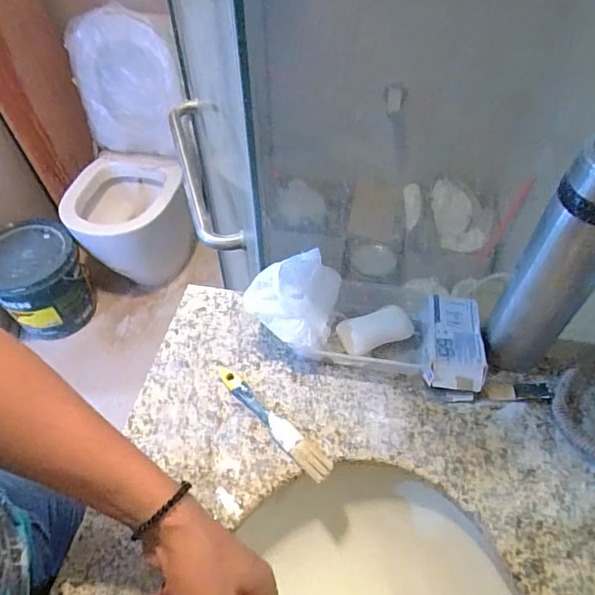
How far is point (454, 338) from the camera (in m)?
0.540
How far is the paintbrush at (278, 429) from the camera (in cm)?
52.1
